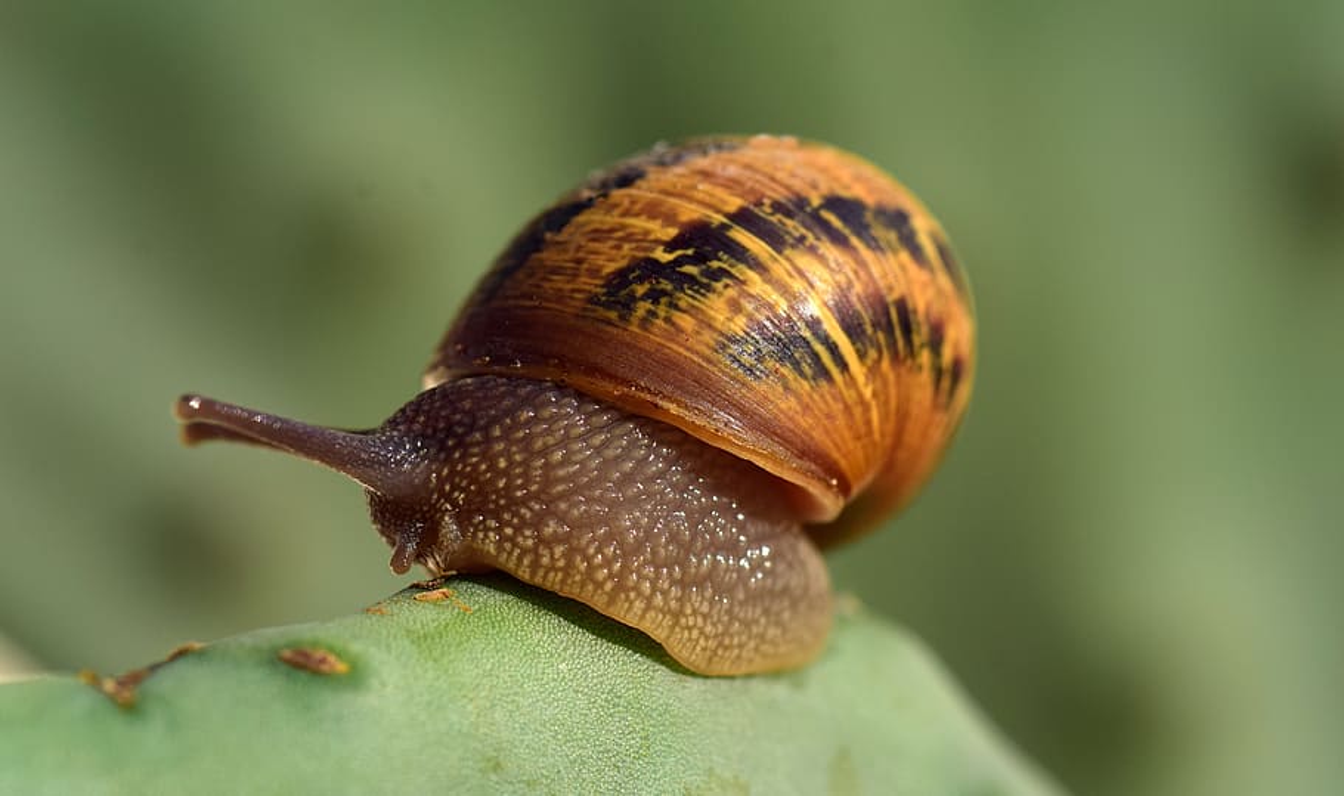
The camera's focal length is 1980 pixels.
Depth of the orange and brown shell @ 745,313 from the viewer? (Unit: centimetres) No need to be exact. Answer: 11 centimeters
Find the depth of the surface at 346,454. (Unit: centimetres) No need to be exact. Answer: 11 centimeters
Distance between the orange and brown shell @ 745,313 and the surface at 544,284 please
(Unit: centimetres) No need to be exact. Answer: 1 centimeter
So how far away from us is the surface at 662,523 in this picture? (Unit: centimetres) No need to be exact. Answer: 11 centimeters
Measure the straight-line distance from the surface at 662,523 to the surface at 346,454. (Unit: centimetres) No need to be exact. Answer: 2 centimeters
